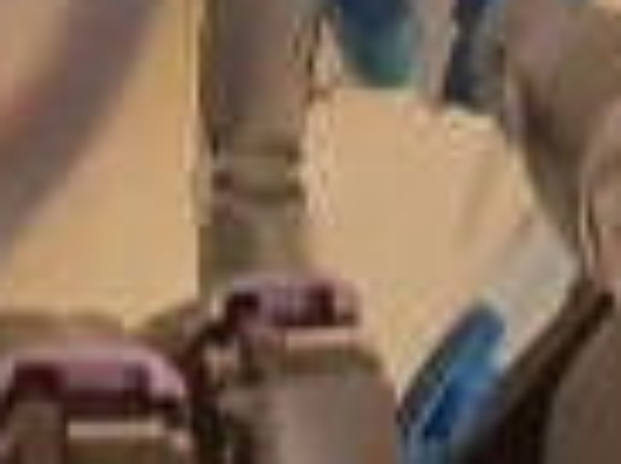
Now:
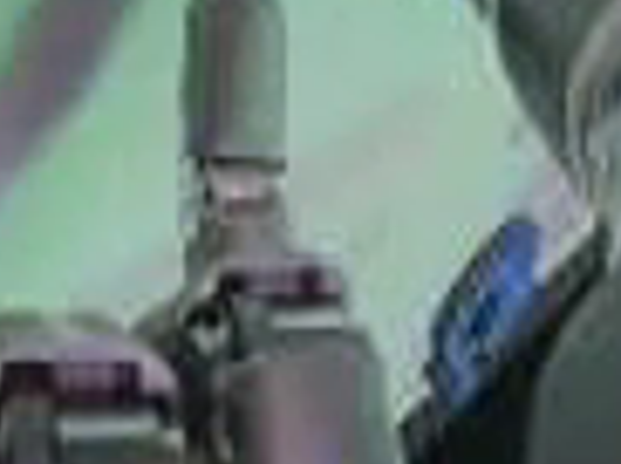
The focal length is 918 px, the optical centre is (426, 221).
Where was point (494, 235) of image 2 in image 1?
[450, 331]
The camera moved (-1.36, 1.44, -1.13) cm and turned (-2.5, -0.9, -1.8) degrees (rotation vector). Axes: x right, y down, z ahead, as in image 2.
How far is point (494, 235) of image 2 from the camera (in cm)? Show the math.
Same point in image 1: (450, 331)
Lens distortion: too large to triangulate
Depth by eye ~ 36.9 cm
